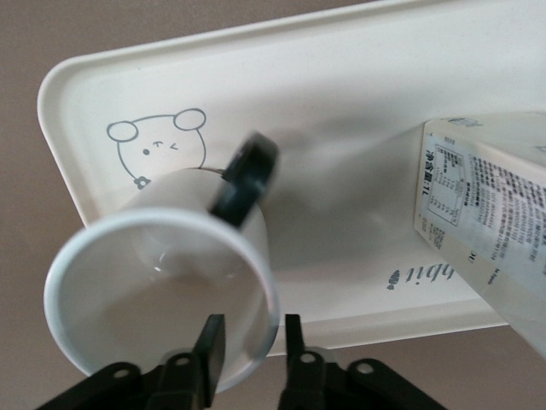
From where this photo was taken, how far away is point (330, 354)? Its depth is about 15.3 centimetres.
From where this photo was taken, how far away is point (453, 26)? Its depth is about 17.5 centimetres.
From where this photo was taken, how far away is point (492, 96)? Its depth is about 19.0 centimetres.
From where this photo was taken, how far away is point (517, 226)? Its depth is about 13.7 centimetres.
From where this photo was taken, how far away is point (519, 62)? Its depth is about 18.2 centimetres.
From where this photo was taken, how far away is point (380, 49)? Its depth is about 17.9 centimetres.
